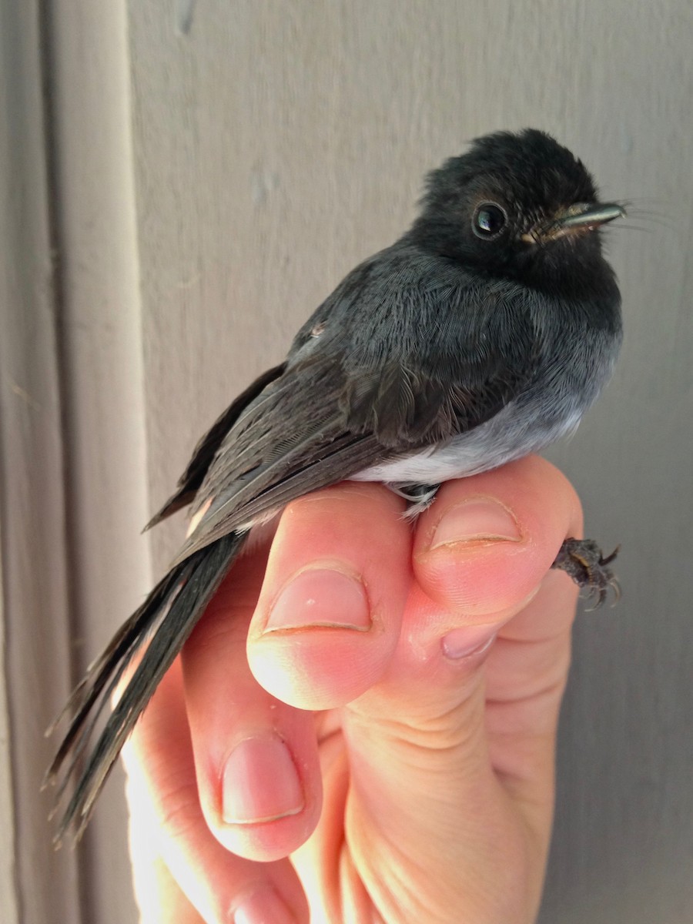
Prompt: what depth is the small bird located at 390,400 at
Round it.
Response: 5 in

